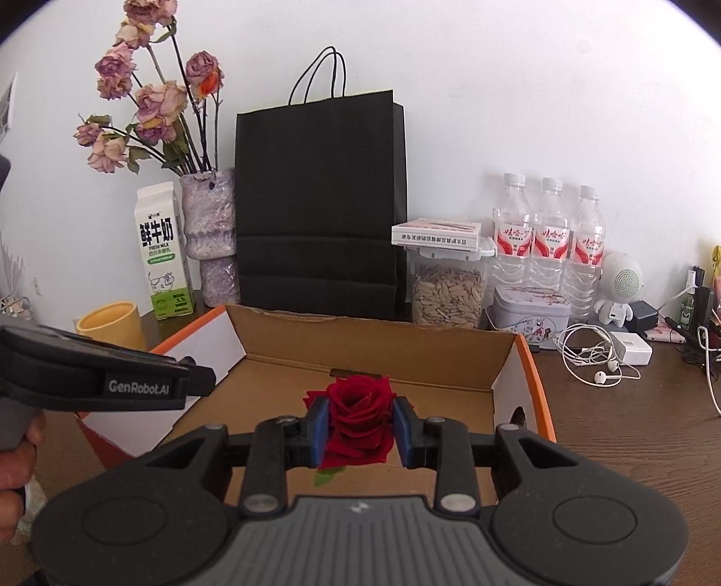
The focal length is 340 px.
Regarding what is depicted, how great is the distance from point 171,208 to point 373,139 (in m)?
0.338

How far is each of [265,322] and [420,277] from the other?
21.0cm

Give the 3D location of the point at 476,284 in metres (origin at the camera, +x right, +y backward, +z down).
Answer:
(0.152, -0.420, -0.053)

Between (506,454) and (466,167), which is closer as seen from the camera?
(506,454)

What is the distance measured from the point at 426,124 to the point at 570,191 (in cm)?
25.2

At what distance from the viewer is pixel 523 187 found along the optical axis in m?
0.437

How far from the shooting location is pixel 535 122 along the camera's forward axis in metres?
0.400

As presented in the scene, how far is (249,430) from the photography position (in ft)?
0.936

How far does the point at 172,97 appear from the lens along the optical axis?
336mm

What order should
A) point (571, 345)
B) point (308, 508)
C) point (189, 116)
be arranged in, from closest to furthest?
point (308, 508) < point (571, 345) < point (189, 116)

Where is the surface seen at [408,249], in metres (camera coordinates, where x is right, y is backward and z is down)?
(0.062, -0.428, -0.100)

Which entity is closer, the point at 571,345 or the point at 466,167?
the point at 571,345

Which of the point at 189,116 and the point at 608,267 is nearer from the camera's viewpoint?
the point at 608,267

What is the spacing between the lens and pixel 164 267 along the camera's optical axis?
19.30 inches

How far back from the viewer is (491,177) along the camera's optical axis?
1.511 feet

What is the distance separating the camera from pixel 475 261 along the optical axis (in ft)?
1.351

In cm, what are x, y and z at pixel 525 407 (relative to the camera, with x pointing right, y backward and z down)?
(12.3, -22.4, 6.1)

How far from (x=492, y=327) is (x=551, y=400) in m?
0.154

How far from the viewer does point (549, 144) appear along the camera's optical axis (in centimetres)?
40.9

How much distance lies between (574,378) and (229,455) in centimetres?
39.0

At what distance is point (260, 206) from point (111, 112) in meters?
0.643

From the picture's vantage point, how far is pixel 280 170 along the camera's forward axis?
0.437 m

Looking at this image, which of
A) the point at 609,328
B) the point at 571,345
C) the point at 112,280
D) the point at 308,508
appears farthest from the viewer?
the point at 112,280
